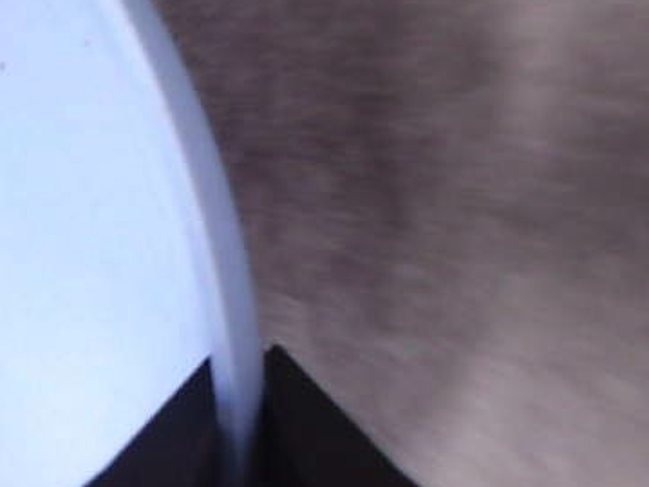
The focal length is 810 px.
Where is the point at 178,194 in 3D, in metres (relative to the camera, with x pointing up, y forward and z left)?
(0.006, 0.096, 0.017)

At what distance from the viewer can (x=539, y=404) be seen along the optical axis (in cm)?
15.5

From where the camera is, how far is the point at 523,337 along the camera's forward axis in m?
0.154

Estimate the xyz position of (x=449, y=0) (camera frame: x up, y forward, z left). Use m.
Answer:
(0.045, 0.151, -0.023)

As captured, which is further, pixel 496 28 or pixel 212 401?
pixel 496 28

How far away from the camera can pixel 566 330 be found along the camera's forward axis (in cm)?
15.1

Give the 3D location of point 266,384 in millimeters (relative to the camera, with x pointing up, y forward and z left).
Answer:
(-19, 111, 8)

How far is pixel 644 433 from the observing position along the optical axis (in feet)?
0.491

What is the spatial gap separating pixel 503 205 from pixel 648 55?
0.035 m

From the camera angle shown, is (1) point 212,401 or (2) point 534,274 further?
(2) point 534,274

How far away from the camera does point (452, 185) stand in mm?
155

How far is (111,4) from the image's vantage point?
0.094 meters

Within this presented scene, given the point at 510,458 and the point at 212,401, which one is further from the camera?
the point at 510,458

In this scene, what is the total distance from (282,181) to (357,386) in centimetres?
4.3

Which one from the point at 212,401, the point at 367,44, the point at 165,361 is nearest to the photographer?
the point at 212,401

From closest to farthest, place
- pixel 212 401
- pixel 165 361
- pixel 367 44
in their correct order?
pixel 212 401 < pixel 165 361 < pixel 367 44

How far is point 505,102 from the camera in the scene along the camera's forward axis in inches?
5.92

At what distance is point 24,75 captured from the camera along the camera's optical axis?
14.2 centimetres

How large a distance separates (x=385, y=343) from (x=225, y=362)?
68 mm

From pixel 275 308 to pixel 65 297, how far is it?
1.67 inches

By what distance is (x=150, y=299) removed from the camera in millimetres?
136

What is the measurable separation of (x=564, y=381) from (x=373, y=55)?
6.9cm

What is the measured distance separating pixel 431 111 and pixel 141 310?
2.55 inches
